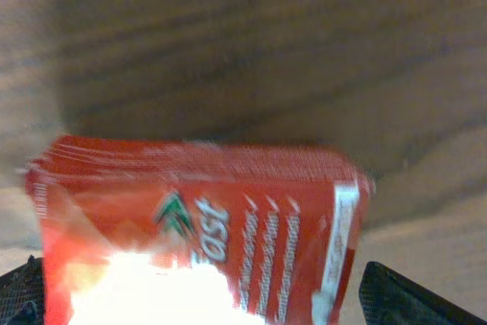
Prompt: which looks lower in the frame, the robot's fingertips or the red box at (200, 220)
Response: the robot's fingertips

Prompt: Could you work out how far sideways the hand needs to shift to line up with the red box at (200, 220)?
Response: 1 mm left

